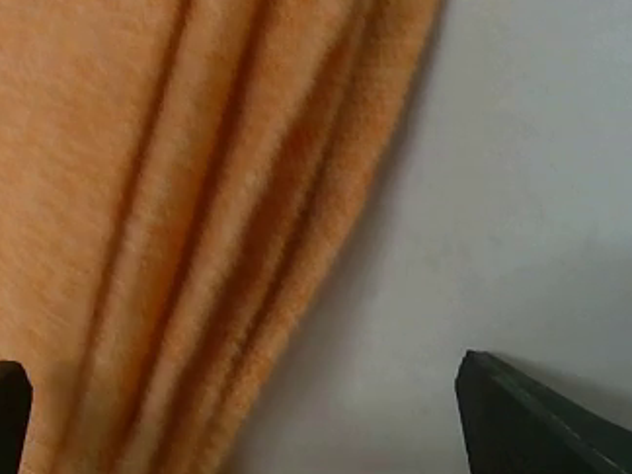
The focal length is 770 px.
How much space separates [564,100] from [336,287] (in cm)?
6.3

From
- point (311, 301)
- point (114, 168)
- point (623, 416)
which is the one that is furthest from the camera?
point (311, 301)

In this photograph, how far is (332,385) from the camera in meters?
0.176

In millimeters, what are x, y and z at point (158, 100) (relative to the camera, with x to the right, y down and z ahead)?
(-31, -27, 152)

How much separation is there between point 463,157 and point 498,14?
0.089ft

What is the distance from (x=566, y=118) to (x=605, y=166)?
0.037 ft

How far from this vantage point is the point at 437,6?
0.156 meters

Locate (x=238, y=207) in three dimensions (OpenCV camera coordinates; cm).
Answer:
(-1.5, -0.6, 15.2)

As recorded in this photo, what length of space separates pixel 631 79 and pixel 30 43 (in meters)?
0.130

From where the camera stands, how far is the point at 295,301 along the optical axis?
0.166 m

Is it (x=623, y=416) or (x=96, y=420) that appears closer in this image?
(x=623, y=416)

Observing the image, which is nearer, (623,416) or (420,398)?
(623,416)

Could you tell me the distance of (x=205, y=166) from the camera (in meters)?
0.154

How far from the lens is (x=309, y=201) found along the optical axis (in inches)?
6.43

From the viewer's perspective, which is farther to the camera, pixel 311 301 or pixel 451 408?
pixel 311 301

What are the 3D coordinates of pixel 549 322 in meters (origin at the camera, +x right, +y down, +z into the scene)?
(0.043, 0.016, 0.144)

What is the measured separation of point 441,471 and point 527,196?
59mm

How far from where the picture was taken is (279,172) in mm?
155

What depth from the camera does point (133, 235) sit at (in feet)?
0.501

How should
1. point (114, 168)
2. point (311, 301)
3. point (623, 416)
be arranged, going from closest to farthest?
point (623, 416), point (114, 168), point (311, 301)

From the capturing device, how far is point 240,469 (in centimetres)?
19.6

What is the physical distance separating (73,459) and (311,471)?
0.183 ft

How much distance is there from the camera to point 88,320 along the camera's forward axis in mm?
158
